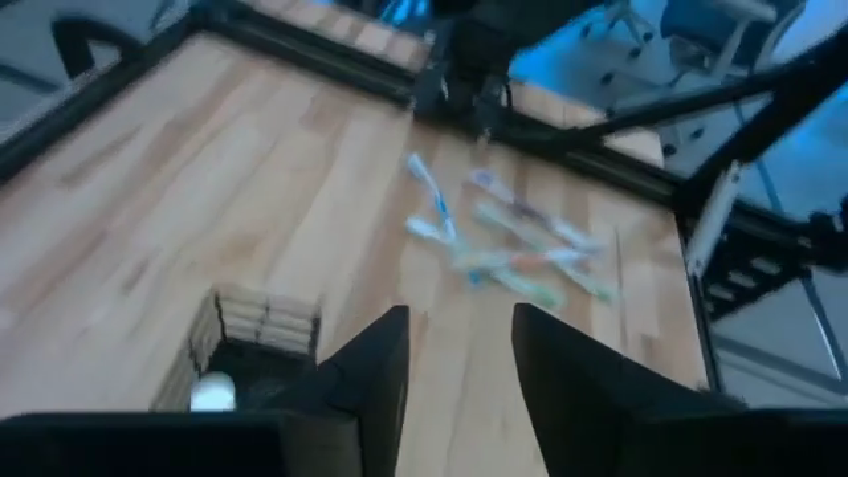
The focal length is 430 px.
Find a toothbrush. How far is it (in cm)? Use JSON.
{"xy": [484, 179], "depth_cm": 55.4}
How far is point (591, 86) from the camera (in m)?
2.594
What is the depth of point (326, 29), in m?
0.654
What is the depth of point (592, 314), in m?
0.478
